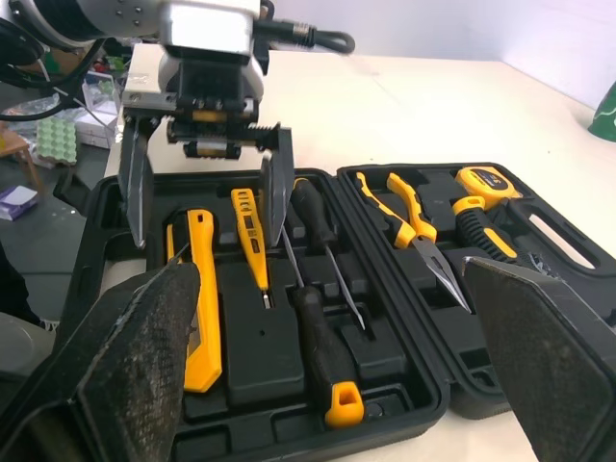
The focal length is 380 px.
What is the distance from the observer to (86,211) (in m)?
0.257

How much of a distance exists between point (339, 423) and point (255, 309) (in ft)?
0.254

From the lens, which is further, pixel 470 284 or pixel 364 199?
pixel 364 199

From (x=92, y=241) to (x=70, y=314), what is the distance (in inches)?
2.27

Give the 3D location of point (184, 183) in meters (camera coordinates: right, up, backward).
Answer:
(-0.096, 0.038, -0.304)

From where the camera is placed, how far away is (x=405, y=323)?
0.717 feet

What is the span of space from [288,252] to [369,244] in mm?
57

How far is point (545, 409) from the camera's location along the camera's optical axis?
68 millimetres

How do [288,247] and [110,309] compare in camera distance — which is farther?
[288,247]

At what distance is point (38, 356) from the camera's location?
1.224ft

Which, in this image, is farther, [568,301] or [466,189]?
[466,189]

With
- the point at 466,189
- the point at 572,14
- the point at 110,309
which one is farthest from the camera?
the point at 572,14

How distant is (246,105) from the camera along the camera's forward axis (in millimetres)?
214

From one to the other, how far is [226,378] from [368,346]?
78 mm

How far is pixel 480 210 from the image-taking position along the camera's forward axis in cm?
31.6

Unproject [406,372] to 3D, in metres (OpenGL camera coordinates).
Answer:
(0.055, -0.076, -0.206)

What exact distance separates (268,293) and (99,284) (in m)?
0.098

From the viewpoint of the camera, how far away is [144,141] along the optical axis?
0.719 ft

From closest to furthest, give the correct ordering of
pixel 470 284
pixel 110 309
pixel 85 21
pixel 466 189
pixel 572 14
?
pixel 110 309, pixel 470 284, pixel 85 21, pixel 466 189, pixel 572 14

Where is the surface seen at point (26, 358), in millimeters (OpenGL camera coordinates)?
(-264, -121, -363)

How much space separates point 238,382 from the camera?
191 millimetres

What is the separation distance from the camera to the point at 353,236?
0.273 metres

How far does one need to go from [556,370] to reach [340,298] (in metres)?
0.179
